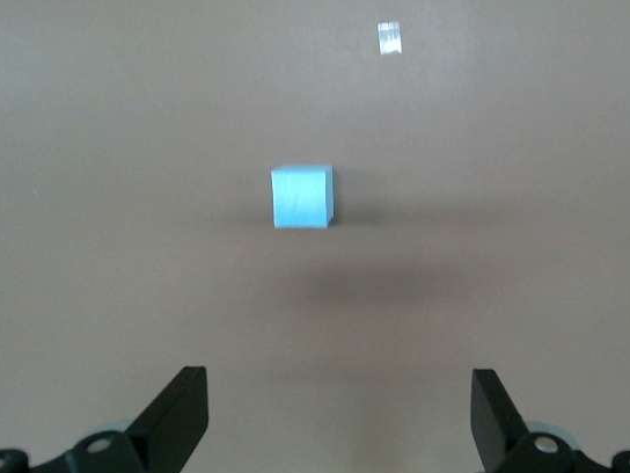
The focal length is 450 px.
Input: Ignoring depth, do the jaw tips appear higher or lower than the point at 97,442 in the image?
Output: higher
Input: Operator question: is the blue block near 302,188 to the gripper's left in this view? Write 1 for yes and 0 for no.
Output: 1
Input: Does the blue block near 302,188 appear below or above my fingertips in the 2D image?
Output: above
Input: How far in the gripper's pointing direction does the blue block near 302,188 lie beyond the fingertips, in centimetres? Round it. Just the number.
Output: 32
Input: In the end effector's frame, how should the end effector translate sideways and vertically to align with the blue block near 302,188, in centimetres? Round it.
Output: 6 to the left and 6 up
